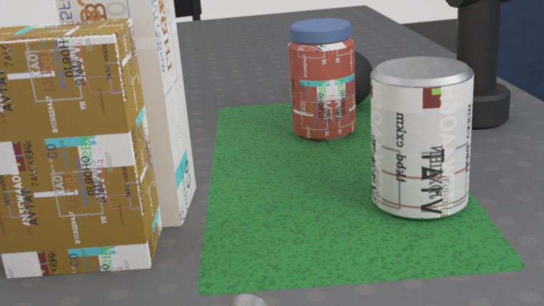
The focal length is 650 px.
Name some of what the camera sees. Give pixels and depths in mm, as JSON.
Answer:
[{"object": "jar", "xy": [322, 79], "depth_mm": 629}, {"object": "can", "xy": [421, 136], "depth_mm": 461}, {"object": "box", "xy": [74, 151], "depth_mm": 420}]

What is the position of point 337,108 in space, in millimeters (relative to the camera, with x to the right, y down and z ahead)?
(65, -44, 642)

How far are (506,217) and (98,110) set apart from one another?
30.3 cm

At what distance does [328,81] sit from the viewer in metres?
0.630

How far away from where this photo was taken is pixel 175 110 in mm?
503

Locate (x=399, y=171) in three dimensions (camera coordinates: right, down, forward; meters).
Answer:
(0.093, 0.014, 0.477)

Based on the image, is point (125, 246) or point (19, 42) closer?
point (19, 42)

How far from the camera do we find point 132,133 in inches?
16.73

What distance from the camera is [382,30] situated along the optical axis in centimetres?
115.9

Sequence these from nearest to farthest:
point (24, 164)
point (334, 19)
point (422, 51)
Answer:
point (24, 164) < point (334, 19) < point (422, 51)

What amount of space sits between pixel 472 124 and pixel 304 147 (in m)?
0.171

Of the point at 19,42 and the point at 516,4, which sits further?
the point at 516,4

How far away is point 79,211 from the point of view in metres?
0.435

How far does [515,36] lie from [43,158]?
46.48 inches

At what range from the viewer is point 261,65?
978 millimetres

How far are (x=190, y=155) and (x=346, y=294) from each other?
0.681 ft

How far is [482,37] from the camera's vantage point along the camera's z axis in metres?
0.639

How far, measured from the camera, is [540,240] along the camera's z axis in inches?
17.82
